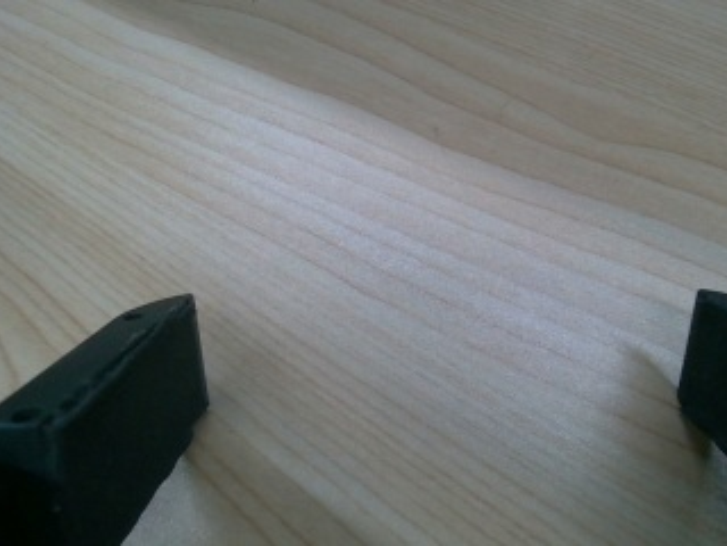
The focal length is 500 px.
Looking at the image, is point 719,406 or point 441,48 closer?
point 719,406

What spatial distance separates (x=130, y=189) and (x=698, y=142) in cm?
14.4

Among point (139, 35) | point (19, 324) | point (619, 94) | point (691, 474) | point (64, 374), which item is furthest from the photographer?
point (139, 35)

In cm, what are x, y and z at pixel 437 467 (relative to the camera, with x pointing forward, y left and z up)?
(9.1, -1.4, -3.6)

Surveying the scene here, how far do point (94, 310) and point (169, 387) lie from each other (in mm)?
48

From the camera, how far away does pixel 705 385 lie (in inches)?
2.94

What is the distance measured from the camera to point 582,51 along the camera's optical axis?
5.43 inches

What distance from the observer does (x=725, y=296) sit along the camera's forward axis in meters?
0.073

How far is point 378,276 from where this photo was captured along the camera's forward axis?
4.31 inches

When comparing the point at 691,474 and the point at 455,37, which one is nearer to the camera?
the point at 691,474

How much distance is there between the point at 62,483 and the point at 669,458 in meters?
0.096

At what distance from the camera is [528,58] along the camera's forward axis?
13.8 cm

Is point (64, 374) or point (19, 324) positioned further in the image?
point (19, 324)

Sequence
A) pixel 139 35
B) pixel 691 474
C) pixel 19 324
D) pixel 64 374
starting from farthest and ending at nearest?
pixel 139 35
pixel 19 324
pixel 691 474
pixel 64 374

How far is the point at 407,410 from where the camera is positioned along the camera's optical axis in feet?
0.315

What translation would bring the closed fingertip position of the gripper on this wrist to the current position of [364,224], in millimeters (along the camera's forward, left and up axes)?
(4, 17, 18)

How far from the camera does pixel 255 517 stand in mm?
89

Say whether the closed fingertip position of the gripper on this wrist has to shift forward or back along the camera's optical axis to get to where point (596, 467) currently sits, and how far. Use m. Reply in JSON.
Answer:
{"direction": "back", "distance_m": 0.023}

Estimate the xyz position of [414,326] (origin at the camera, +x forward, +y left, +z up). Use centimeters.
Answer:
(10.4, -1.1, -1.1)

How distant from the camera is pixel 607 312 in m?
0.102

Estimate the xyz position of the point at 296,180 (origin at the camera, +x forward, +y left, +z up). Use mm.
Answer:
(123, 16, 23)

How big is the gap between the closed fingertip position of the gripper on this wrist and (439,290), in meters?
0.005

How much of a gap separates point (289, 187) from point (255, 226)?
1.3cm

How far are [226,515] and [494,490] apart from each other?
0.048 metres

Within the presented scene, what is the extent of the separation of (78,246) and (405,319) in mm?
77

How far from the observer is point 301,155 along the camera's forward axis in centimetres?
12.6

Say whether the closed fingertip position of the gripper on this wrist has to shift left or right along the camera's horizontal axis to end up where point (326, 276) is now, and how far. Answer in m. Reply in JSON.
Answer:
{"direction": "left", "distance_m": 0.025}
